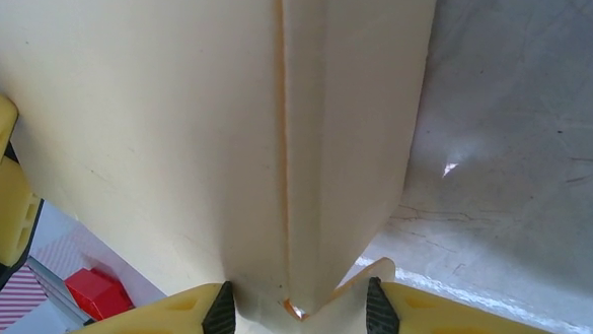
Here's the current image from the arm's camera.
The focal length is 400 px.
Prompt: displacement to the paper box located at <177, 60>, fingertip origin, gripper axes
Round it.
Response: Left by 2 centimeters, up by 6 centimeters and back by 0 centimeters

